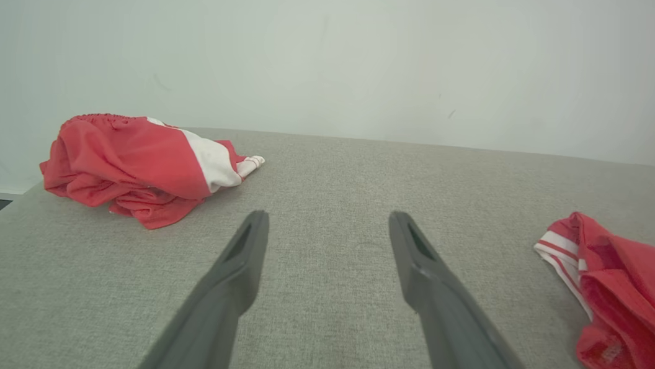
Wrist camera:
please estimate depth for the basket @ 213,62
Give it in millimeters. not in the image
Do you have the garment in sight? yes
